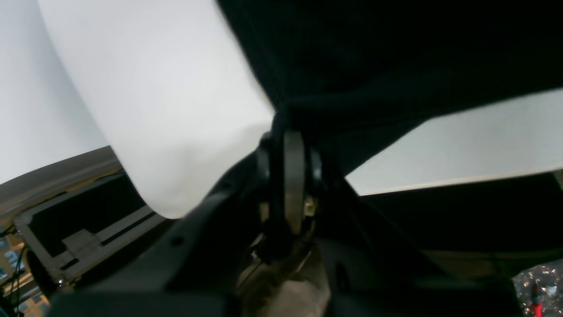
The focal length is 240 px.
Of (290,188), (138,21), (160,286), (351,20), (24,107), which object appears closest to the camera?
(160,286)

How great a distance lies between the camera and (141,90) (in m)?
0.255

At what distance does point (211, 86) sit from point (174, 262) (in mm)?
166

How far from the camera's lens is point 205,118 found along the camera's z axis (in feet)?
0.703

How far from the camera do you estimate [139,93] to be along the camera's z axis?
0.853 ft

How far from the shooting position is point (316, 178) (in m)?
0.089

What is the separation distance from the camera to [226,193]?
0.262ft

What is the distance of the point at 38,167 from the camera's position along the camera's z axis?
1.442 ft

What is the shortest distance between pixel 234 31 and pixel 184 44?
5.8 centimetres

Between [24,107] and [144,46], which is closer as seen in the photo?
[144,46]

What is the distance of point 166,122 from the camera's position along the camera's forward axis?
25.3 cm

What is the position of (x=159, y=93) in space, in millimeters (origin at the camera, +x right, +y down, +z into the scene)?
(-127, -67, 239)

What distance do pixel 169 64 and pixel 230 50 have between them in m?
0.078

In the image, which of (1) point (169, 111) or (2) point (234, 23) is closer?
(2) point (234, 23)

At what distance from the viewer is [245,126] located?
0.624 ft

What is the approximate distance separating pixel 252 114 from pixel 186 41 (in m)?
0.082

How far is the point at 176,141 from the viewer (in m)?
0.257

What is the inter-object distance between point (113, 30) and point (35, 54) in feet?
0.973

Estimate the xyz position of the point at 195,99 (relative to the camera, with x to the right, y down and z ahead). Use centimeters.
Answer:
(-8.0, -5.5, 21.2)

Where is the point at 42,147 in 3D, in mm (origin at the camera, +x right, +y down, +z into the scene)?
(-451, -25, 435)

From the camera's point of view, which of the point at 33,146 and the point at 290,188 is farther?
the point at 33,146

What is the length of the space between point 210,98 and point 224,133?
0.100ft

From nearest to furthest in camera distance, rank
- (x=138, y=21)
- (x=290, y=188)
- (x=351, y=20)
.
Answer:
(x=290, y=188), (x=351, y=20), (x=138, y=21)
